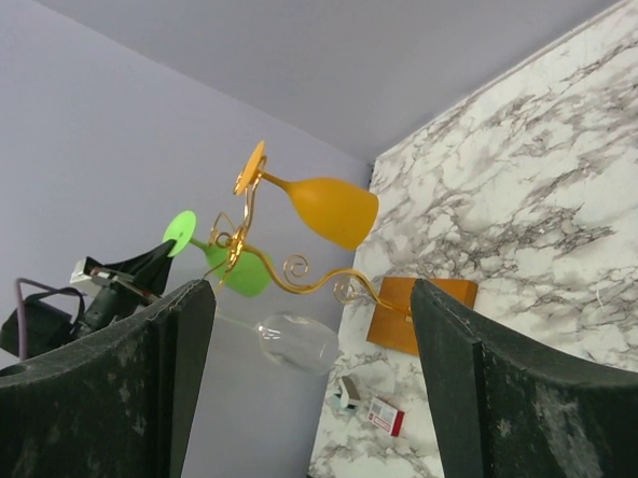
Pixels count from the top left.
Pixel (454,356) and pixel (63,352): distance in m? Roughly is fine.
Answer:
0.09 metres
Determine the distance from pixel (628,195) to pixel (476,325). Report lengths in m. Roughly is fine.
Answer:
0.47 metres
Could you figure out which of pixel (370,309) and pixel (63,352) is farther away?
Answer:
Pixel (370,309)
